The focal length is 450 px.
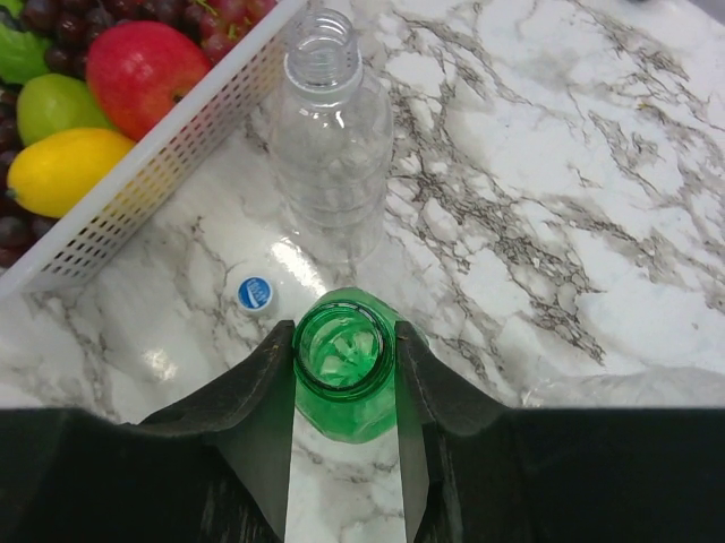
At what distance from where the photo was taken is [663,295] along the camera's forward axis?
1.140 feet

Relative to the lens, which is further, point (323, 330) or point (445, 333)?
point (445, 333)

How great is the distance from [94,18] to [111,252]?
0.169 metres

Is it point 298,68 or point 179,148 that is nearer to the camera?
point 298,68

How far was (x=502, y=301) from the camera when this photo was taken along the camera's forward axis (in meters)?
0.348

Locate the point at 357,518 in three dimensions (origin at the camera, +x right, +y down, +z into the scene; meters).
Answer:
(-0.006, 0.171, 0.309)

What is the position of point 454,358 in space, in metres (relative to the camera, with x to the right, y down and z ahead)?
(0.068, 0.064, 0.337)

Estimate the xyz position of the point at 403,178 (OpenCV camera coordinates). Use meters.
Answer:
(0.032, -0.081, 0.377)

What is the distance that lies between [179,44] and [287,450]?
279 millimetres

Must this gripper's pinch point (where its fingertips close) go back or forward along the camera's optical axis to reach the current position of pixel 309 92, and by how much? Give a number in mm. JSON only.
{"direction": "forward", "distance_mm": 23}

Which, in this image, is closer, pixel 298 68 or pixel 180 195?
pixel 298 68

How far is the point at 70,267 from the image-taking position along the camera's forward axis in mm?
307

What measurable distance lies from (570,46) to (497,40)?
6.7 cm

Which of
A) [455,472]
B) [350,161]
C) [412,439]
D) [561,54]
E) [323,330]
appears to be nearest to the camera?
[455,472]

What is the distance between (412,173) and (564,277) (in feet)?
0.490

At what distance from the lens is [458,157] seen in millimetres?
381

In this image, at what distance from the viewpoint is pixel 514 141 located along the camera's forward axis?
38.4cm

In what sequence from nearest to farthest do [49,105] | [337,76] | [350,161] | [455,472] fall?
[455,472]
[337,76]
[350,161]
[49,105]

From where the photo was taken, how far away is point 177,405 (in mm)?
81

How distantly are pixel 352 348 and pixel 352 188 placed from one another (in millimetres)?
109

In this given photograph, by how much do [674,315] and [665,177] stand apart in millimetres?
120

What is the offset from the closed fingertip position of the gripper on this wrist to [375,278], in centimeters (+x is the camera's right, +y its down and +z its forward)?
(1.4, -1.6, 20.4)

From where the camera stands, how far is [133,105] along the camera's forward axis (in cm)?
28.1

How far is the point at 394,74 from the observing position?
0.404 m

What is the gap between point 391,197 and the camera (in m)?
0.372

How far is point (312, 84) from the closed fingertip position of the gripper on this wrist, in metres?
0.096

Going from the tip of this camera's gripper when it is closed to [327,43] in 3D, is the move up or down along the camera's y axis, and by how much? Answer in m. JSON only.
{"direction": "up", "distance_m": 0.105}
